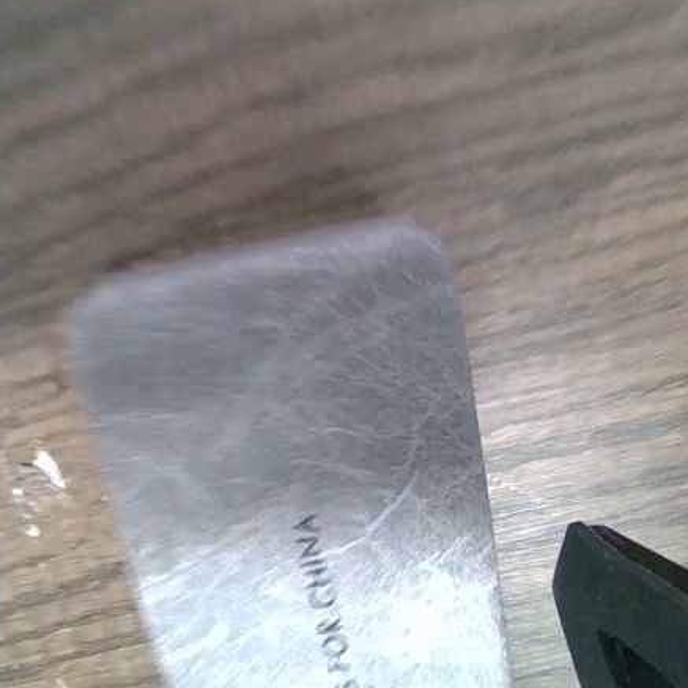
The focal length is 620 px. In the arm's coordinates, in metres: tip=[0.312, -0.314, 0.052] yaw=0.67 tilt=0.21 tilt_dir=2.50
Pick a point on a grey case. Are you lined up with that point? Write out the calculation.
Grey case: at (281, 397)
Where the gripper would land: (277, 536)
Gap right in the picture ≈ 0.000 m
Gap up in the picture ≈ 0.024 m
Picture right, in the arm's axes = (cos(yaw), sin(yaw)) = (cos(0.67), sin(0.67)) = (0.784, 0.621)
Picture up, in the arm's axes = (-sin(yaw), cos(yaw)) = (-0.621, 0.784)
Move = gap right × picture right + gap up × picture up = 0.000 × (0.784, 0.621) + 0.024 × (-0.621, 0.784) = (-0.015, 0.019) m
Target = tip + move = (0.312, -0.314) + (-0.015, 0.019) = (0.297, -0.295) m
Length of the move = √((-0.015)² + 0.019²) = 0.024 m
Lined up (within 0.02 m)? 0.024 ≥ 0.02, so no
